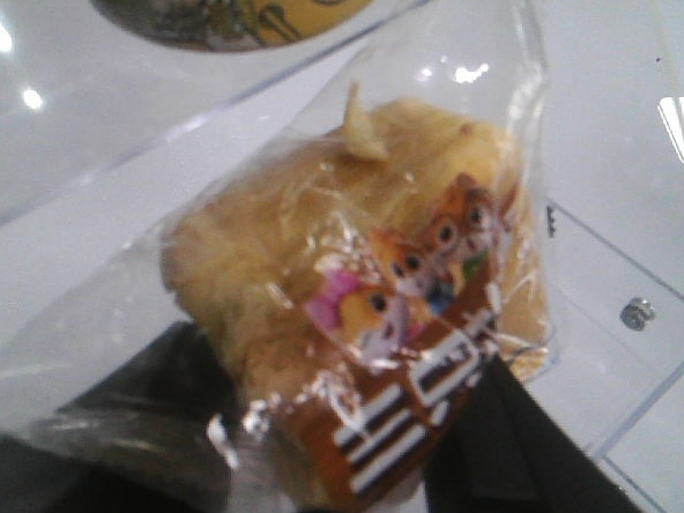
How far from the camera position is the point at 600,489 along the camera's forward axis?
2.94 inches

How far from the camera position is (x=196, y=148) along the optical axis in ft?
1.182

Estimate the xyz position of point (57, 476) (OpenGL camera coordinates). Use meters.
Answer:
(-0.035, -0.027, -0.070)

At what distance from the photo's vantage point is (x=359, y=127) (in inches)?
4.44

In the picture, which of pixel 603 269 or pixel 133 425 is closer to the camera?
pixel 133 425

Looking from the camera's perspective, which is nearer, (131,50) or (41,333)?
(41,333)

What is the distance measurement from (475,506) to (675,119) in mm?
372

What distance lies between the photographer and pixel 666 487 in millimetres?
240

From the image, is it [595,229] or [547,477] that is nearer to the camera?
[547,477]

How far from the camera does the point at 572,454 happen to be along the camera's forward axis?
8.0cm

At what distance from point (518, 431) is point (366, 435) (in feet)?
0.077

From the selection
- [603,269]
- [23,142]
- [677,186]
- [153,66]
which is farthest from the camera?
[153,66]

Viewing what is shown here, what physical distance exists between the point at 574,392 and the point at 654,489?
0.156ft

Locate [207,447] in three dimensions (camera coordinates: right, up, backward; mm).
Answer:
(-18, -25, -77)

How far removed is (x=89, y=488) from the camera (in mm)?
72

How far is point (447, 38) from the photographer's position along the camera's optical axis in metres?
0.415

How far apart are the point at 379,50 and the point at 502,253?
346 millimetres

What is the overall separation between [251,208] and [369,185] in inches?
0.82

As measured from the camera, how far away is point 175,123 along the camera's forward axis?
1.227 feet

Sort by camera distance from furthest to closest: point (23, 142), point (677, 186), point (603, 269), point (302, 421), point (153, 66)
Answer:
point (153, 66), point (23, 142), point (677, 186), point (603, 269), point (302, 421)

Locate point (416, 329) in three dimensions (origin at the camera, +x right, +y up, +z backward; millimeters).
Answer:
(11, -10, -82)

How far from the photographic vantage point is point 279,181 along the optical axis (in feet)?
0.339

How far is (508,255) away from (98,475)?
8.0 cm
